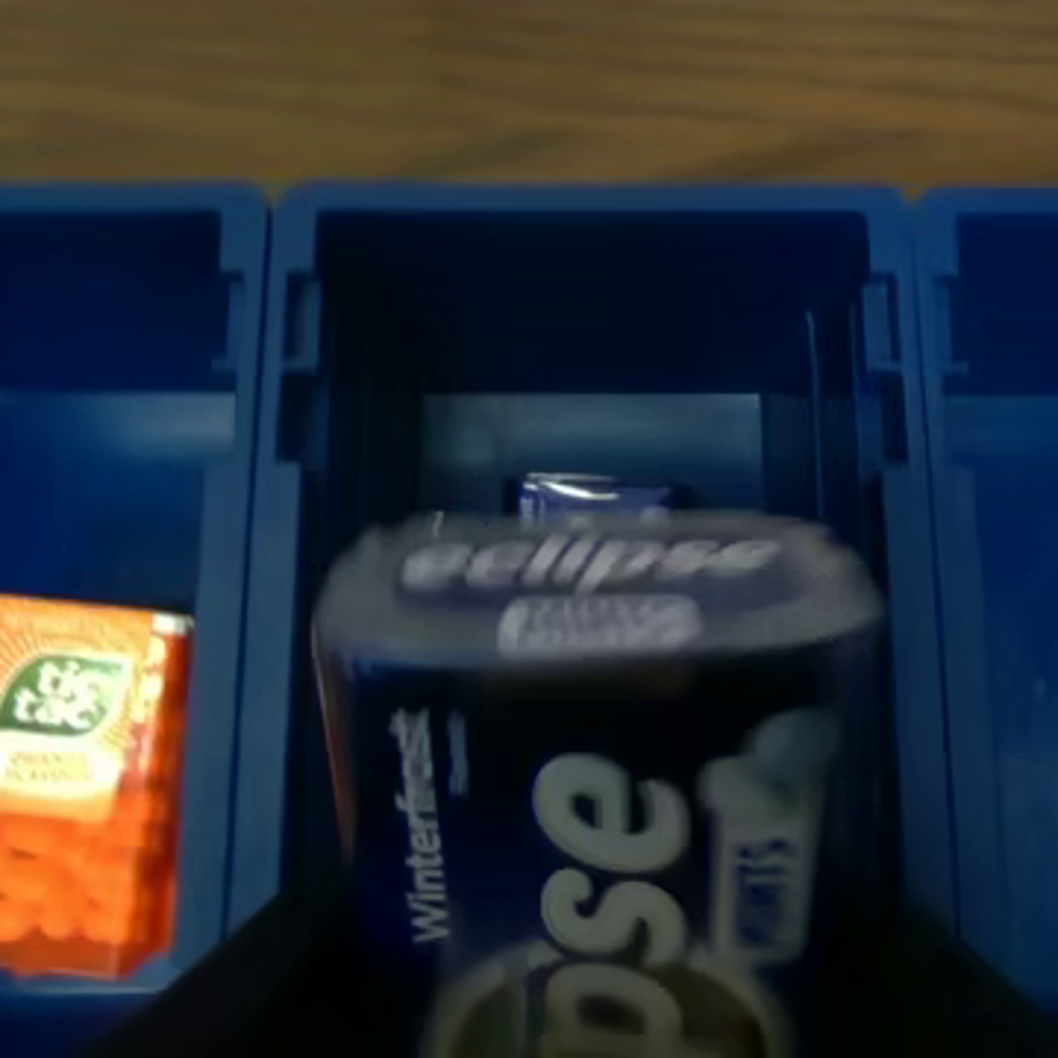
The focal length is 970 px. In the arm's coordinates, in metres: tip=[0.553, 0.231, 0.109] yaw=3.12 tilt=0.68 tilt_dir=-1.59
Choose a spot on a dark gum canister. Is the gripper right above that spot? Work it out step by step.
Dark gum canister: at (598, 768)
Where the gripper would land: (608, 833)
Gap right in the picture ≈ -0.001 m
Gap up in the picture ≈ 0.008 m
Picture right, in the arm's axes = (cos(yaw), sin(yaw)) = (cos(3.12), sin(3.12)) = (-1.000, 0.022)
Picture up, in the arm's axes = (-sin(yaw), cos(yaw)) = (-0.022, -1.000)
Move = gap right × picture right + gap up × picture up = -0.001 × (-1.000, 0.022) + 0.008 × (-0.022, -1.000) = (0.001, -0.008) m
New position = tip + move = (0.553, 0.231) + (0.001, -0.008) = (0.554, 0.223) m
Distance to move = √(0.001² + (-0.008)²) = 0.008 m
Lined up (within 0.02 m)? 0.008 < 0.02, so yes
